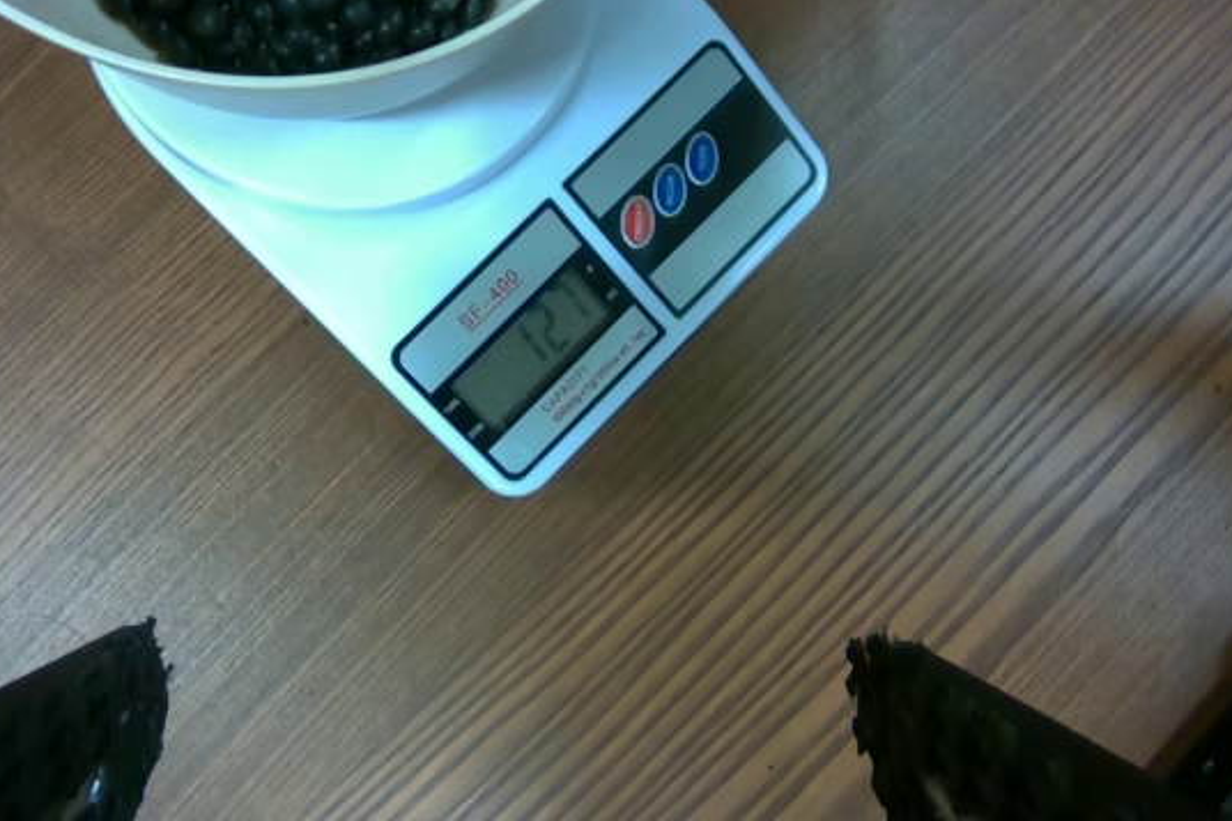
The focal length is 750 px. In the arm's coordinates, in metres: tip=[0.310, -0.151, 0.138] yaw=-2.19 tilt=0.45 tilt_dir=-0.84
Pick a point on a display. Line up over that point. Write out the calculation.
Display: pixel (518, 364)
Where the gripper would land: (476, 503)
Gap right in the image ≈ 0.011 m
Gap up in the image ≈ 0.045 m
Image right, in the arm's axes = (cos(yaw), sin(yaw)) = (cos(-2.19), sin(-2.19)) = (-0.580, -0.814)
Image up, in the arm's axes = (-sin(yaw), cos(yaw)) = (0.814, -0.580)
Move = gap right × image right + gap up × image up = 0.011 × (-0.580, -0.814) + 0.045 × (0.814, -0.580) = (0.030, -0.035) m
Goal = tip + move = (0.310, -0.151) + (0.030, -0.035) = (0.340, -0.186) m
Distance to move = √(0.030² + (-0.035)²) = 0.046 m
Lined up before moving (within 0.02 m)? 0.046 ≥ 0.02, so no
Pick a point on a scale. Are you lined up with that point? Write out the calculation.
Scale: pixel (513, 231)
Where the gripper would land: (476, 503)
Gap right in the image ≈ 0.009 m
Gap up in the image ≈ 0.084 m
Image right, in the arm's axes = (cos(yaw), sin(yaw)) = (cos(-2.19), sin(-2.19)) = (-0.580, -0.814)
Image up, in the arm's axes = (-sin(yaw), cos(yaw)) = (0.814, -0.580)
Move = gap right × image right + gap up × image up = 0.009 × (-0.580, -0.814) + 0.084 × (0.814, -0.580) = (0.063, -0.056) m
Goal = tip + move = (0.310, -0.151) + (0.063, -0.056) = (0.373, -0.207) m
Distance to move = √(0.063² + (-0.056)²) = 0.084 m
Lined up (within 0.02 m)? 0.084 ≥ 0.02, so no
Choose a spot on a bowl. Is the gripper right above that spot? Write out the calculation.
Bowl: pixel (371, 83)
Where the gripper would land: (476, 503)
Gap right in the image ≈ -0.025 m
Gap up in the image ≈ 0.094 m
Image right, in the arm's axes = (cos(yaw), sin(yaw)) = (cos(-2.19), sin(-2.19)) = (-0.580, -0.814)
Image up, in the arm's axes = (-sin(yaw), cos(yaw)) = (0.814, -0.580)
Move = gap right × image right + gap up × image up = -0.025 × (-0.580, -0.814) + 0.094 × (0.814, -0.580) = (0.091, -0.034) m
Goal = tip + move = (0.310, -0.151) + (0.091, -0.034) = (0.401, -0.185) m
Distance to move = √(0.091² + (-0.034)²) = 0.097 m
Lined up (within 0.02 m)? 0.097 ≥ 0.02, so no
